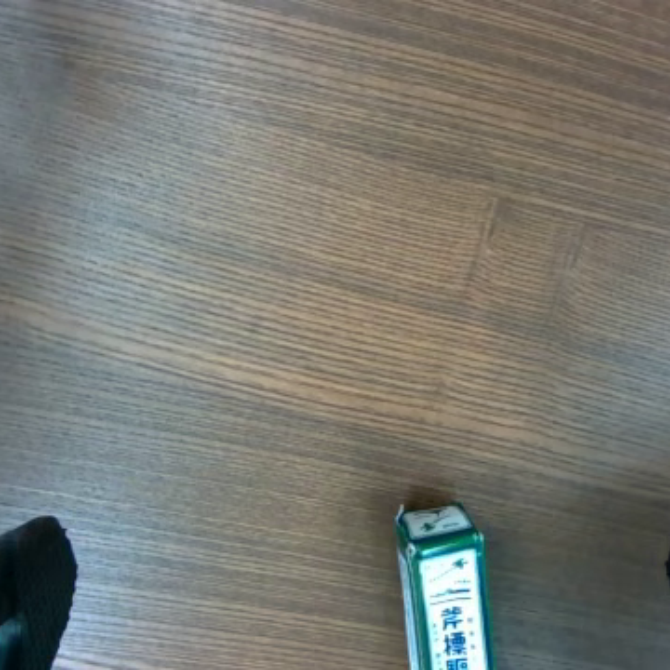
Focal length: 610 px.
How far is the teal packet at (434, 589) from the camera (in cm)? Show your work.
Actual span ~ 3.0 cm
Edges: (405, 592), (485, 585)
Span in pixels = sqrt((485 - 405)**2 + (592 - 585)**2) = 80 px
Depth = focal length * actual span / span in pixels = 610 * 3.0 / 80 = 22.9 cm
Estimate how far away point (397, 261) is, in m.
0.235
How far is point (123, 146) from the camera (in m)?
0.220
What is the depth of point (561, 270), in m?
0.242
